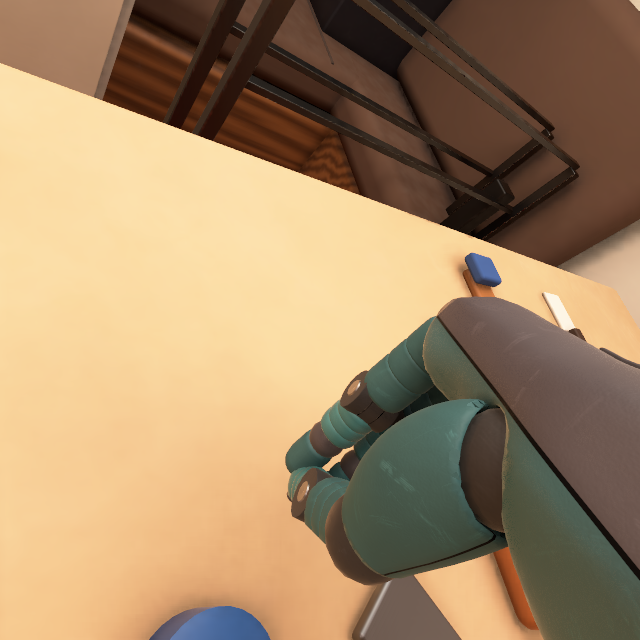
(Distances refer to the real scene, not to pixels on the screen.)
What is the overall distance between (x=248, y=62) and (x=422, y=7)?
1.039 meters

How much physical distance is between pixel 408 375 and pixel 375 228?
0.930 ft

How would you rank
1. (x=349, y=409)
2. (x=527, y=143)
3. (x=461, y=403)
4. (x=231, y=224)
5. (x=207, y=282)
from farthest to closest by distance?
(x=527, y=143) > (x=231, y=224) > (x=207, y=282) > (x=349, y=409) > (x=461, y=403)

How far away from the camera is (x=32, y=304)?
0.187 m

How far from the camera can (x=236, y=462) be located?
0.685 ft

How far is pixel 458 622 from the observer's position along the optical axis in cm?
24.4

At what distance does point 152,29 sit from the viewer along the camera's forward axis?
0.995 metres

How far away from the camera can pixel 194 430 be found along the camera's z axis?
20.4cm

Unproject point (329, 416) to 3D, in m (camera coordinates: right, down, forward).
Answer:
(0.003, 0.035, 0.155)

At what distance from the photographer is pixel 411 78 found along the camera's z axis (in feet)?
4.577

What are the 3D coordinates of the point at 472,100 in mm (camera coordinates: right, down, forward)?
(428, -615, 1215)

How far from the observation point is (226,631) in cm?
15.3

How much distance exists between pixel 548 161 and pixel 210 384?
110.0cm

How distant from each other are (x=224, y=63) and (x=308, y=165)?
39.8cm

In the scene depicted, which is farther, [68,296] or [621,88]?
[621,88]

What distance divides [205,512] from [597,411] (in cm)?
17.1

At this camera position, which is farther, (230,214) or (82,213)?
(230,214)

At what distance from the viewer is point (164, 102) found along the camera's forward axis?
1122mm

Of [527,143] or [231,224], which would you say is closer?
[231,224]

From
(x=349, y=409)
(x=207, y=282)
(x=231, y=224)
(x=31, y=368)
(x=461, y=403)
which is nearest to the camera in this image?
(x=461, y=403)

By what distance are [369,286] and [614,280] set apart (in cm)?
97.1

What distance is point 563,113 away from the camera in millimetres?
1023

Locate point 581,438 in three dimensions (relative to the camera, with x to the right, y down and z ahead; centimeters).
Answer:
(3.7, 1.7, 6.1)
